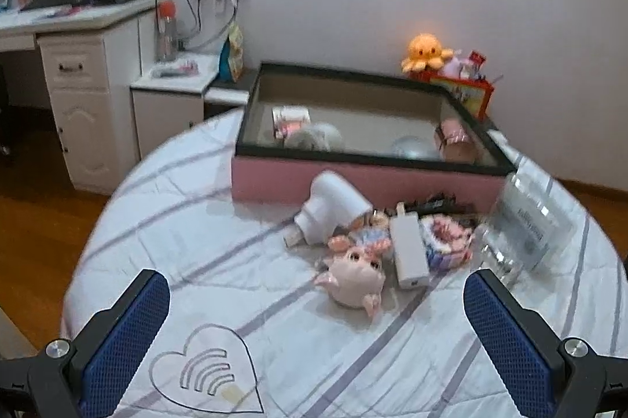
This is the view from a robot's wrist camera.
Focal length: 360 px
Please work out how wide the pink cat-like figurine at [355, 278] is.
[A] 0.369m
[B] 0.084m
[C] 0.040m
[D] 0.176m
[C]
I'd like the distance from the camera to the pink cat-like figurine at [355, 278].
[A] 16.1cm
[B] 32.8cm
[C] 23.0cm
[C]
